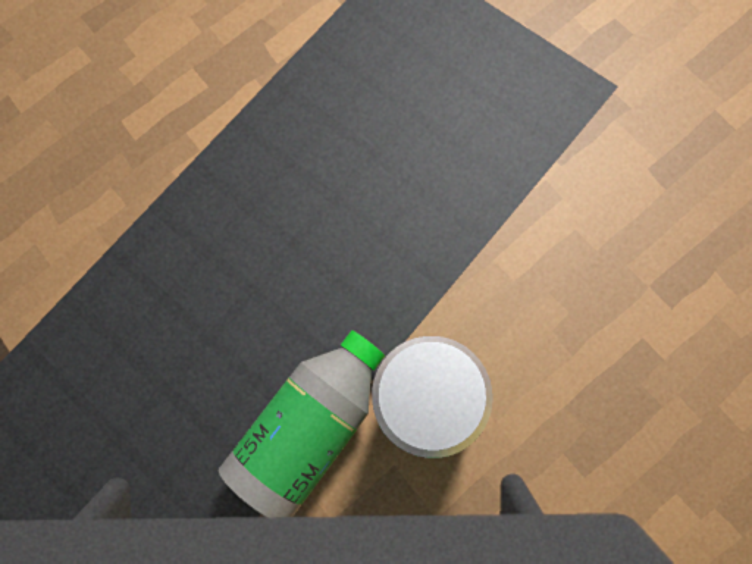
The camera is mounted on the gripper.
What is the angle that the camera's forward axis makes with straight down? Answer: 15°
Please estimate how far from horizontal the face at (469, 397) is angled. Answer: 0°
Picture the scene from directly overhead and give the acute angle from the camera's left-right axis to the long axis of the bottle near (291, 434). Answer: 53°
